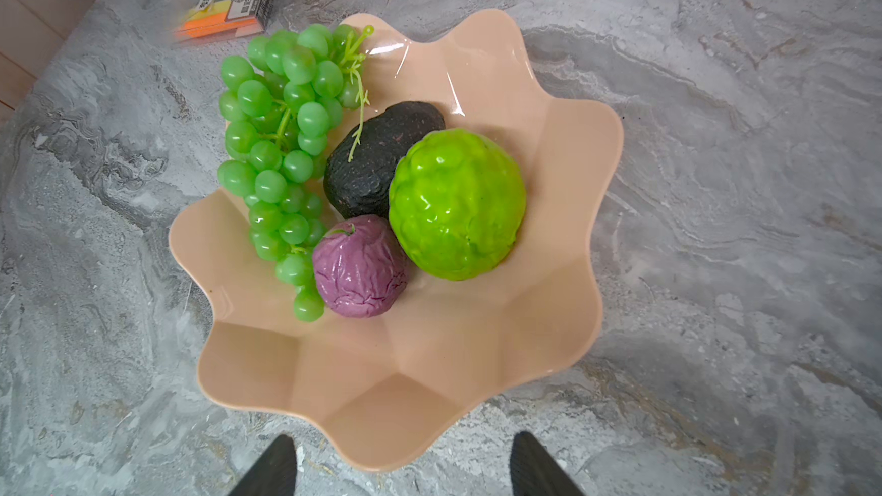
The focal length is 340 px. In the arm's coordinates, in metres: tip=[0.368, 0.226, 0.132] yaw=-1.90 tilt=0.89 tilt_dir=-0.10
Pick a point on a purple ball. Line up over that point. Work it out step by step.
Purple ball: pixel (360, 261)
Where the gripper would land: (430, 436)
Gap right in the picture ≈ -0.034 m
Gap up in the picture ≈ 0.079 m
Picture right, in the arm's axes = (cos(yaw), sin(yaw)) = (cos(-1.90), sin(-1.90)) = (-0.323, -0.946)
Picture up, in the arm's axes = (-sin(yaw), cos(yaw)) = (0.946, -0.323)
Move = gap right × picture right + gap up × picture up = -0.034 × (-0.323, -0.946) + 0.079 × (0.946, -0.323) = (0.086, 0.007) m
Target = tip + move = (0.368, 0.226) + (0.086, 0.007) = (0.454, 0.233) m
Length of the move = √(0.086² + 0.007²) = 0.086 m
Lined up to begin with (within 0.02 m)? 0.086 ≥ 0.02, so no
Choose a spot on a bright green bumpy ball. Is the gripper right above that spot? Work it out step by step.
Bright green bumpy ball: pixel (458, 194)
Where the gripper would land: (430, 436)
Gap right in the picture ≈ 0.021 m
Gap up in the picture ≈ 0.100 m
Picture right, in the arm's axes = (cos(yaw), sin(yaw)) = (cos(-1.90), sin(-1.90)) = (-0.323, -0.946)
Picture up, in the arm's axes = (-sin(yaw), cos(yaw)) = (0.946, -0.323)
Move = gap right × picture right + gap up × picture up = 0.021 × (-0.323, -0.946) + 0.100 × (0.946, -0.323) = (0.088, -0.052) m
Target = tip + move = (0.368, 0.226) + (0.088, -0.052) = (0.456, 0.174) m
Length of the move = √(0.088² + (-0.052)²) = 0.102 m
Lined up (within 0.02 m)? 0.102 ≥ 0.02, so no
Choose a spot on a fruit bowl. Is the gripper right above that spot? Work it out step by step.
Fruit bowl: pixel (387, 377)
Where the gripper would land: (430, 436)
Gap right in the picture ≈ -0.028 m
Gap up in the picture ≈ 0.025 m
Picture right, in the arm's axes = (cos(yaw), sin(yaw)) = (cos(-1.90), sin(-1.90)) = (-0.323, -0.946)
Picture up, in the arm's axes = (-sin(yaw), cos(yaw)) = (0.946, -0.323)
Move = gap right × picture right + gap up × picture up = -0.028 × (-0.323, -0.946) + 0.025 × (0.946, -0.323) = (0.033, 0.018) m
Target = tip + move = (0.368, 0.226) + (0.033, 0.018) = (0.401, 0.244) m
Length of the move = √(0.033² + 0.018²) = 0.038 m
Lined up (within 0.02 m)? 0.038 ≥ 0.02, so no
